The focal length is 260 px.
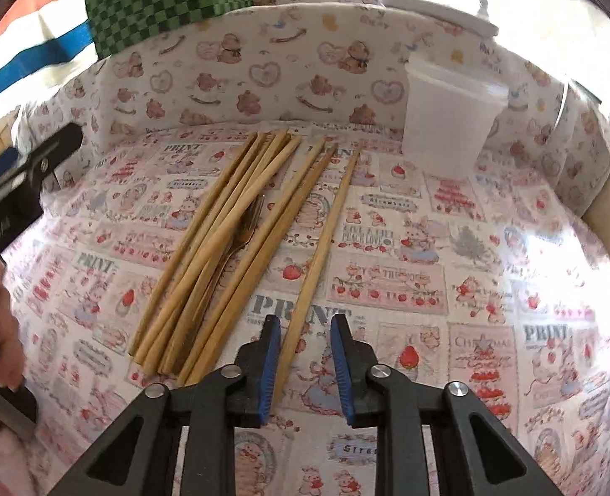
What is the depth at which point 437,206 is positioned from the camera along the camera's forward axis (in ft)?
0.611

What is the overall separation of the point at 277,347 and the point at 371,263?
0.082 metres

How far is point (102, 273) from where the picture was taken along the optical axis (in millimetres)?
153

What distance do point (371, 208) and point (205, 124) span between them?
9.48 inches

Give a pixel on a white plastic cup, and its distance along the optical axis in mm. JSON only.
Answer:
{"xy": [448, 120], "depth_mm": 164}

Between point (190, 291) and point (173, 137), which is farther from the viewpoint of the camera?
point (173, 137)

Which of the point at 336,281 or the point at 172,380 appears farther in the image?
the point at 336,281

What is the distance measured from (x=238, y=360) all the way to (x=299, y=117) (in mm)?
267

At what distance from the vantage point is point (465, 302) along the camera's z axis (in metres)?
0.133

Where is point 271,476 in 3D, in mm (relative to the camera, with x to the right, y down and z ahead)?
(-16, 103, 82)

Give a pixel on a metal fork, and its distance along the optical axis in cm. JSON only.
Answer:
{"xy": [245, 229], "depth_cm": 17.3}

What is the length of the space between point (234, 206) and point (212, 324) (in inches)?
3.48

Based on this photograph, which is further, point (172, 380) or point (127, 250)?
point (127, 250)

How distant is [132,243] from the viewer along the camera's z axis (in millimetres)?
170

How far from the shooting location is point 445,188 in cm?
20.1

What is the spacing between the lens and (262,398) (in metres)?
0.067

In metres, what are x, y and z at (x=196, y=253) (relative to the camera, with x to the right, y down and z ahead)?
(-0.072, 0.003, 0.160)

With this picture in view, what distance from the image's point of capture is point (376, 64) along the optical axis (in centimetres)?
20.5

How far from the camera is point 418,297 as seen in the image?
138 millimetres
